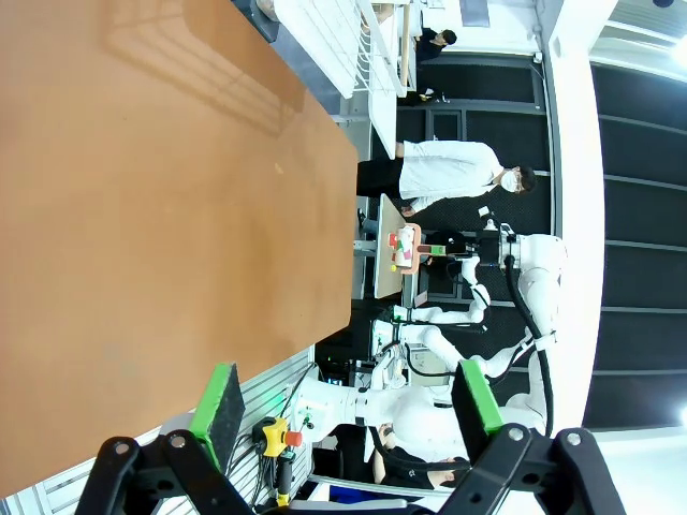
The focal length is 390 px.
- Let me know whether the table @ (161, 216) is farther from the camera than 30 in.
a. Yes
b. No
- b.
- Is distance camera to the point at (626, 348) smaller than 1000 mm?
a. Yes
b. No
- b.
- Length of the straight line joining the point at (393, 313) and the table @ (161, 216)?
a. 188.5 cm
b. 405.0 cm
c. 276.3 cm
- a.
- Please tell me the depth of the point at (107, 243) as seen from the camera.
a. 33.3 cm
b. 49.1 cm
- a.
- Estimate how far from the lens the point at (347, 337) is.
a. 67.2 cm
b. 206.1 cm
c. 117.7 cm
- b.
